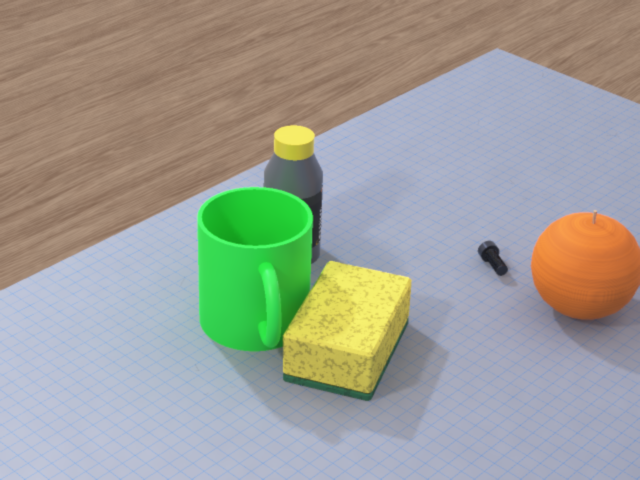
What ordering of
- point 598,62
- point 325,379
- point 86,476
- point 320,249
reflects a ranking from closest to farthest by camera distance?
point 86,476 < point 325,379 < point 320,249 < point 598,62

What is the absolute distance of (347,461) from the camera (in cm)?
90.5

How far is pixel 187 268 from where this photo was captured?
108.4 centimetres

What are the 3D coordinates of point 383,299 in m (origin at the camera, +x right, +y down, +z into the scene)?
(0.045, 0.042, 0.987)

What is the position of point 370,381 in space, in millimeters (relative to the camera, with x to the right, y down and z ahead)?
(34, 95, 946)

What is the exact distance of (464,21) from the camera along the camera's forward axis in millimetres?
3751

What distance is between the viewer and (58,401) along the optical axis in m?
0.946

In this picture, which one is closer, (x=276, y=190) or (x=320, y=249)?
(x=276, y=190)

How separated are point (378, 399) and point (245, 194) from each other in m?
0.180

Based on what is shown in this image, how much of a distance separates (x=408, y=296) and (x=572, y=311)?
120 millimetres

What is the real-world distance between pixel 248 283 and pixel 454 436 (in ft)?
0.572

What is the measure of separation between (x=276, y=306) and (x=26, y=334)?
0.195 meters

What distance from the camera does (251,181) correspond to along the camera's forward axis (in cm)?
119.7

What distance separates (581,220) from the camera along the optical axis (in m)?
1.020

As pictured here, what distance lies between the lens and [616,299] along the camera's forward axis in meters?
1.008

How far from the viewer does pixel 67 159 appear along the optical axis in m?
3.072

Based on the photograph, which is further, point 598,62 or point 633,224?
point 598,62
